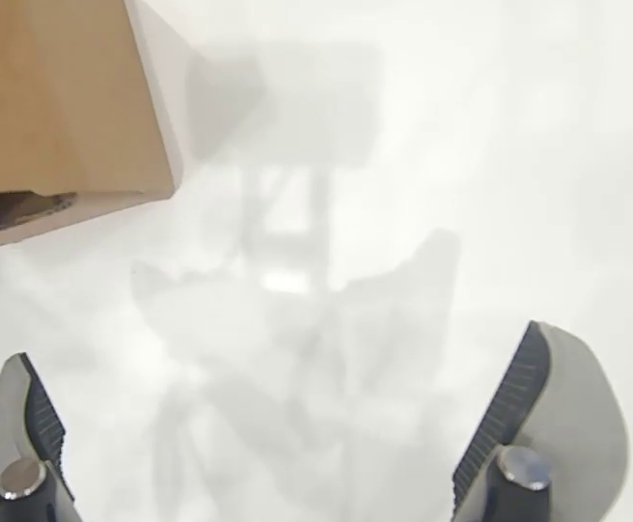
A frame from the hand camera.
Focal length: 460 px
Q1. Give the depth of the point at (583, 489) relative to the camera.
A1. 7.3cm.

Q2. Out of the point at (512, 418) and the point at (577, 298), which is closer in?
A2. The point at (512, 418).

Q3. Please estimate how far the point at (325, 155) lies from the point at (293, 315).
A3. 6.1cm.

